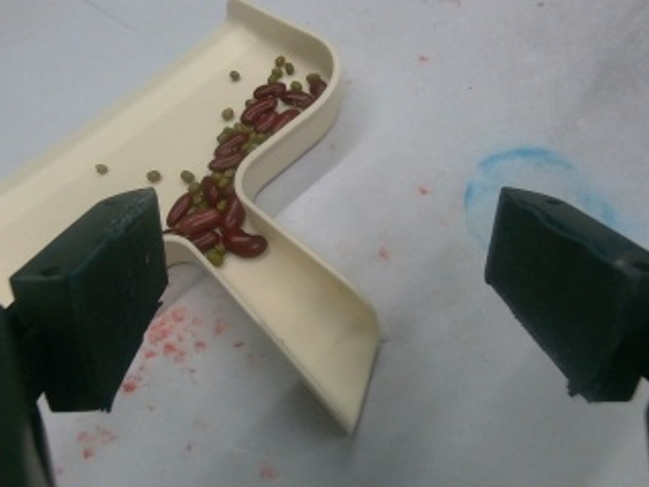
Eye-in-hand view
Input: what depth is the dustpan located at (301, 295) at
No need to be exact.
Output: ~6 inches.
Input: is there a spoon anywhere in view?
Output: no, there's no spoon in view.
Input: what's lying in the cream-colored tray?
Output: dark red and small green beans
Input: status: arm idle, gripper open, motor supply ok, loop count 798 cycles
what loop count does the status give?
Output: the loop count is 798 cycles.
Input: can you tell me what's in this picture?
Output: a cream-colored tray with a narrow spout holds dark red beans and small green ones on a pale, stained surface, with two black gripper jaws at the sides.
